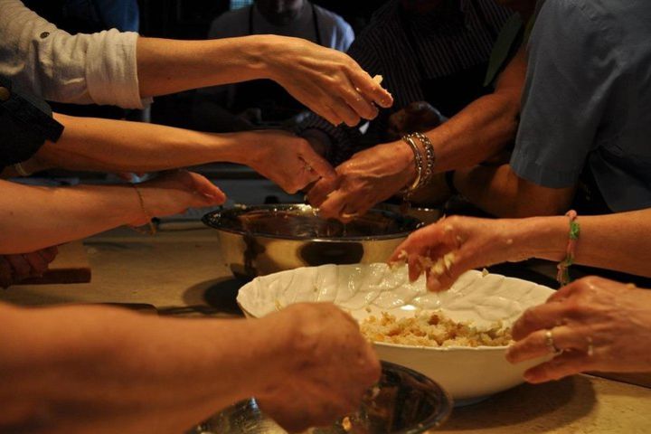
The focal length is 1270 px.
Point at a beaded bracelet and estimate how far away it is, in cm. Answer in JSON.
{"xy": [569, 250], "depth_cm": 124.8}
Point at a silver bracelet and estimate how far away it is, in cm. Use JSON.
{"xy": [416, 162], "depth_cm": 161.4}
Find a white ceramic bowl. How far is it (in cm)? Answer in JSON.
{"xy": [405, 302], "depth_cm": 138.7}
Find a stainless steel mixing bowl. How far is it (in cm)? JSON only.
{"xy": [303, 237], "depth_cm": 143.6}
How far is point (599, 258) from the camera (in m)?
1.259
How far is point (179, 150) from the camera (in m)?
1.495
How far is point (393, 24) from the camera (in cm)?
209.5
